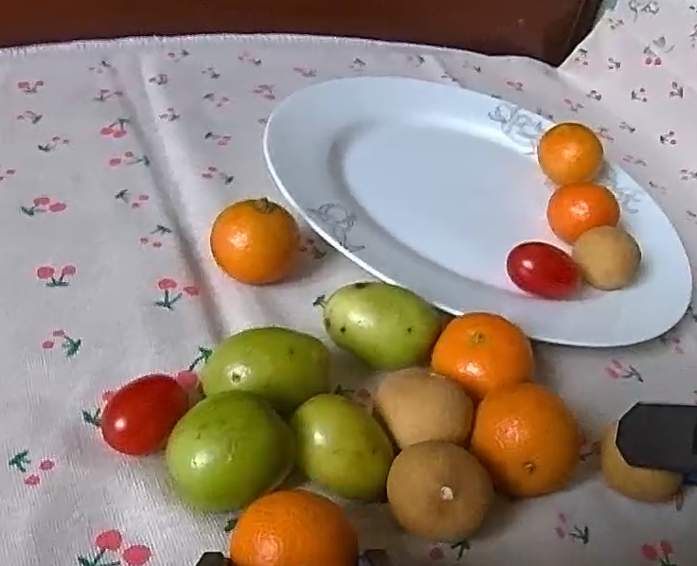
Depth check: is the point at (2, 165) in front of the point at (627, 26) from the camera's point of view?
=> yes
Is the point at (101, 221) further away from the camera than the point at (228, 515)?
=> yes
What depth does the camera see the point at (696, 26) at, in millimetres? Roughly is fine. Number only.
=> 416
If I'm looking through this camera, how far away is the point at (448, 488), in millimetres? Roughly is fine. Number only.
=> 167
